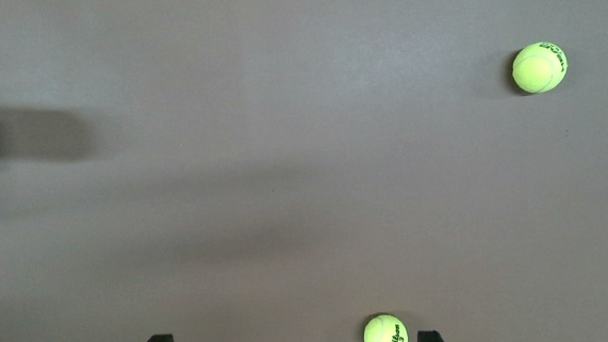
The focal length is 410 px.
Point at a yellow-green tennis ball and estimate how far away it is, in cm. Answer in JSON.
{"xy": [540, 64], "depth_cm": 54.3}
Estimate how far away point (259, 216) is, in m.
0.64
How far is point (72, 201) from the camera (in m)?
0.64
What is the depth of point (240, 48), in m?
0.59
